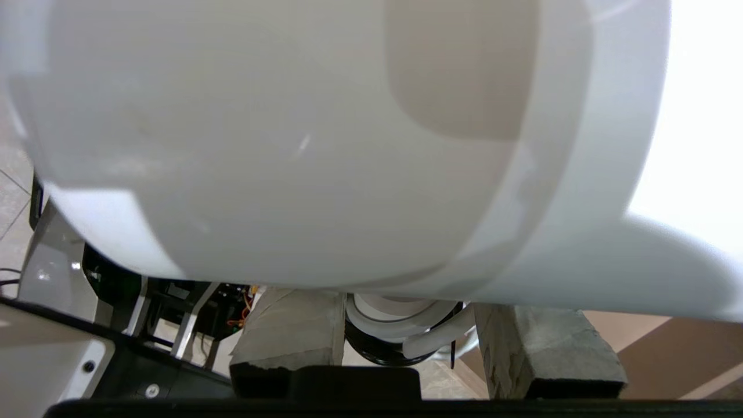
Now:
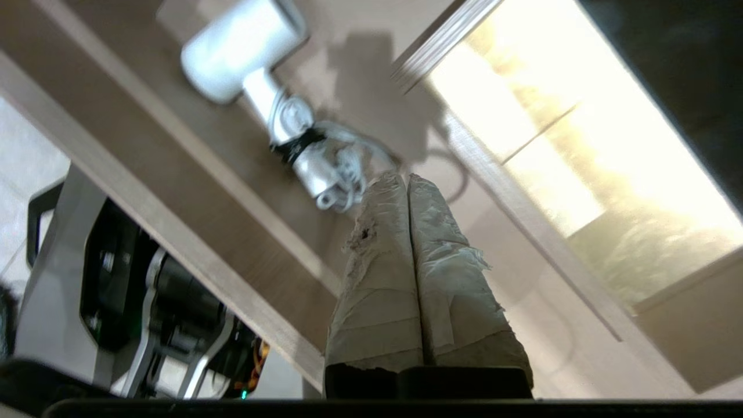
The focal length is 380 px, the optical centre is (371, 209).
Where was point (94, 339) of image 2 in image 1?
[95, 292]
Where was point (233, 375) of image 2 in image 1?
[224, 323]
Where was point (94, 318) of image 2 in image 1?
[94, 272]
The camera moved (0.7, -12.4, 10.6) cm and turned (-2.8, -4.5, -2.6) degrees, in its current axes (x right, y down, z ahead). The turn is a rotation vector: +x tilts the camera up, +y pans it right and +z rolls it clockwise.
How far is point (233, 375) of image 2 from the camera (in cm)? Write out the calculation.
Same point in image 1: (224, 323)
Lens distortion: small
Corrected for the turn = (224, 323) rotated by (2.8, 4.5, 2.6) degrees = (255, 294)
Disparity in y = 294 - 375 = -81 px
Pixels from centre = 294 - 209 = 85 px
Depth = (focal length · move down - pixels from centre · move ahead) / disparity = (380 · (-12.4) - 85 · 10.6) / (-81) = (-4712 - 901) / (-81) = -5613 / (-81) = 69.3 cm
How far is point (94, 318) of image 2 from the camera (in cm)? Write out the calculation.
Same point in image 1: (94, 272)
Lens distortion: small
Corrected for the turn = (94, 272) rotated by (2.8, 4.5, 2.6) degrees = (137, 239)
Disparity in y = 239 - 318 = -79 px
Pixels from centre = 239 - 209 = 30 px
Depth = (focal length · move down - pixels from centre · move ahead) / disparity = (380 · (-12.4) - 30 · 10.6) / (-79) = (-4712 - 318) / (-79) = -5030 / (-79) = 63.7 cm
